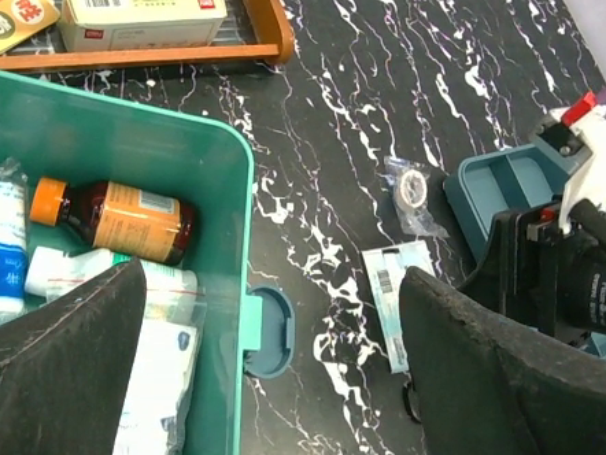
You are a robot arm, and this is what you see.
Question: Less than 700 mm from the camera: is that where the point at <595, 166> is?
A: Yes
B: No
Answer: A

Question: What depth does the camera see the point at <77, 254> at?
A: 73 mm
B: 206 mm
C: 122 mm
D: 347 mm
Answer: D

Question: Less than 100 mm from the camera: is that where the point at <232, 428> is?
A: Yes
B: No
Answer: B

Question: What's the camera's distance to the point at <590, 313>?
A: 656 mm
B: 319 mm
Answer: B

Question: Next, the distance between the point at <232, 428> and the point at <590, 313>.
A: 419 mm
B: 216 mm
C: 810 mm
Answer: B

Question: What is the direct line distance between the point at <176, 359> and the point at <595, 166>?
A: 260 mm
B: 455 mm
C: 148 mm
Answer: A

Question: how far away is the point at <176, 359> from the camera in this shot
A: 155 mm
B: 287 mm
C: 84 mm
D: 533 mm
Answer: B

